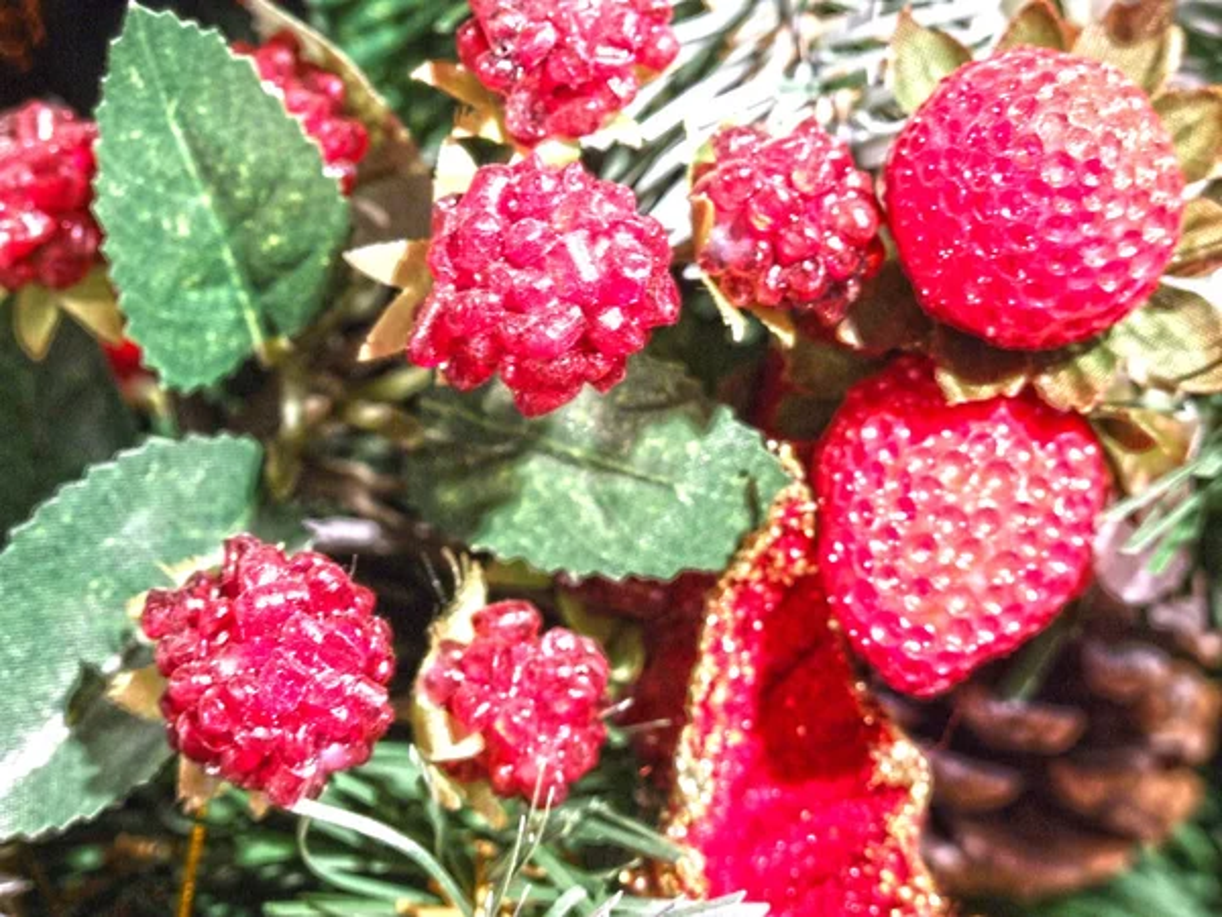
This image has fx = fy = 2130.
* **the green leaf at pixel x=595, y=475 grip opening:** 0.021 m.
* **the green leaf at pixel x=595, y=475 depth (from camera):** 0.201 m.
